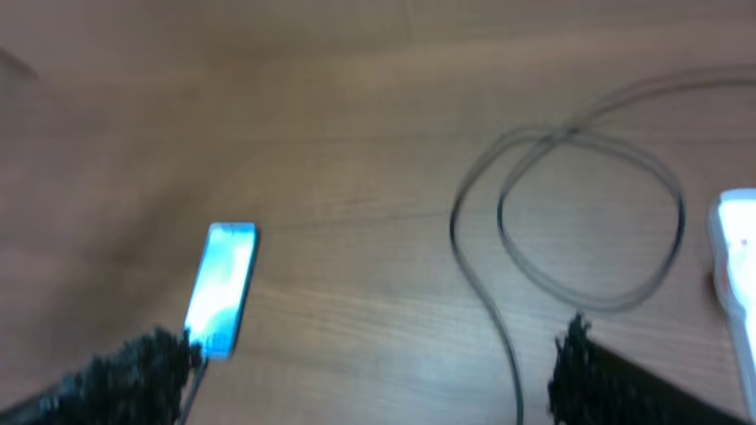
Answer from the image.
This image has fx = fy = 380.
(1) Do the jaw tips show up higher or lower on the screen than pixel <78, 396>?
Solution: Higher
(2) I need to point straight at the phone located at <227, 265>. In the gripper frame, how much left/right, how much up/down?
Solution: Left: 18.8 cm / down: 19.2 cm
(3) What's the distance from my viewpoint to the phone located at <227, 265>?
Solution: 48.4 cm
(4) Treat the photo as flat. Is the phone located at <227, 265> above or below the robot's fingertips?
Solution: Above
